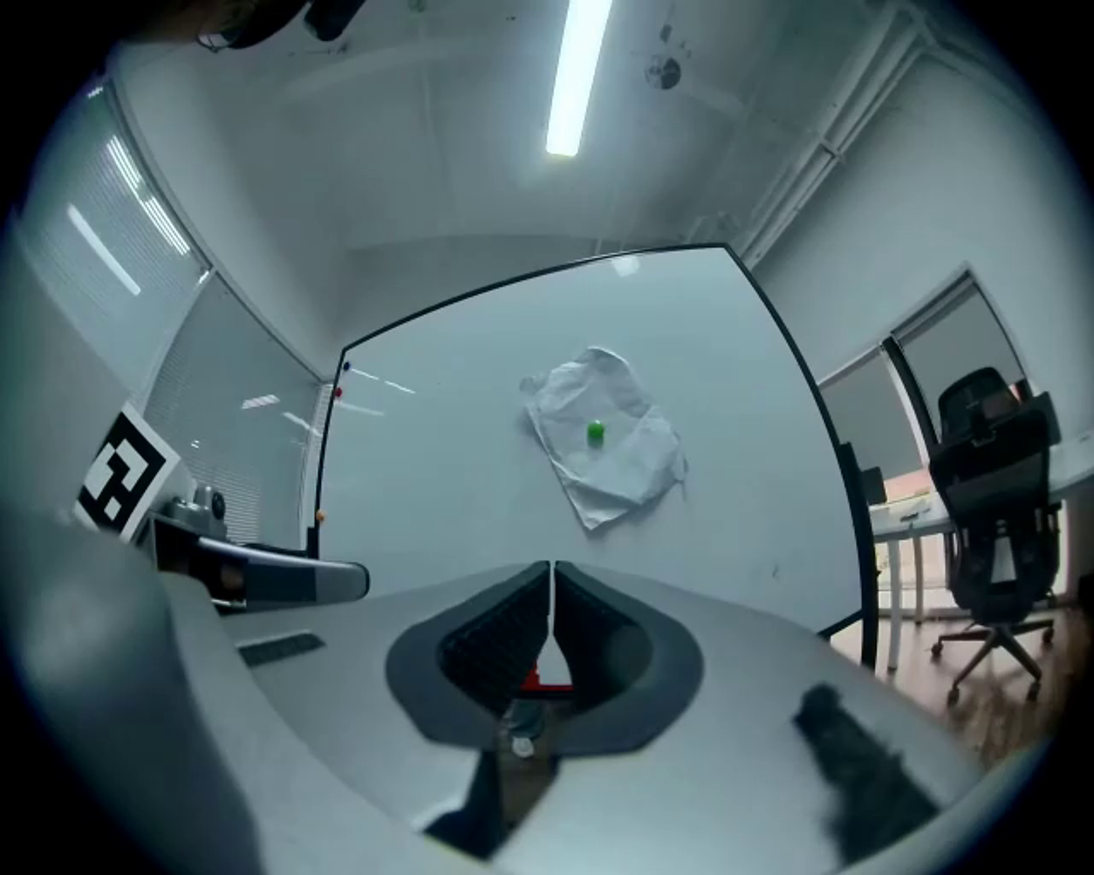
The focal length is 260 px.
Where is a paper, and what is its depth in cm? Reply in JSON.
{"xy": [621, 472], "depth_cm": 41.2}
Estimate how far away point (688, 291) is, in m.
0.449
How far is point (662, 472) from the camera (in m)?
0.391
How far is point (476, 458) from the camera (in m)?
0.485
